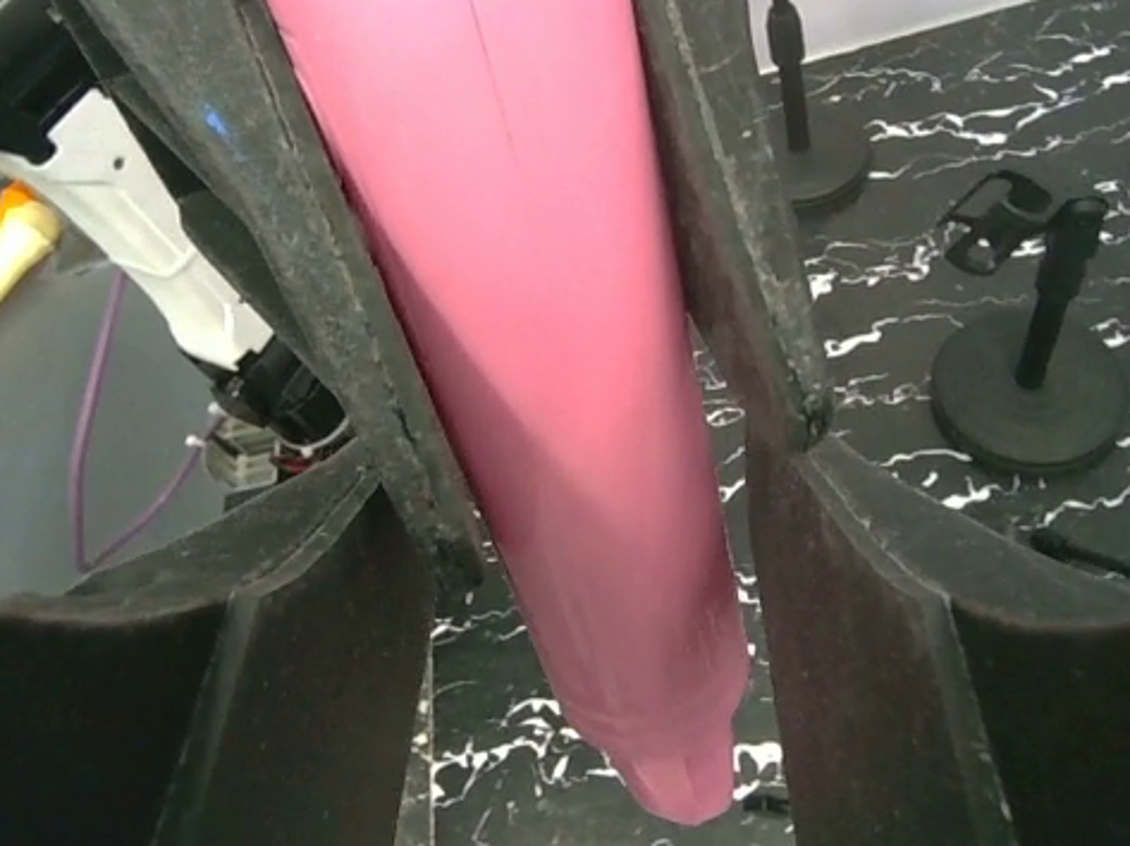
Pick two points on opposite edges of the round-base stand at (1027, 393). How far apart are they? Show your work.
True size ≈ 11.3 cm
Opposite edges: (932, 393), (1128, 393)
Size in the image = 1128 − 932 = 196 px
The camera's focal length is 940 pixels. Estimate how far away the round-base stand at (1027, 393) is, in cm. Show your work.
Distance from the camera = focal length × true size / size in the image = 940 × 11.3 / 196 = 54.2 cm
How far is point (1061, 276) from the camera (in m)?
0.477
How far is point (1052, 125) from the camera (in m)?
0.711
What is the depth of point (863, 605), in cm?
7.7
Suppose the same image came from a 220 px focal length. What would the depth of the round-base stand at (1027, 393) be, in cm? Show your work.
Distance from the camera = focal length × true size / size in the image = 220 × 11.3 / 196 = 12.7 cm
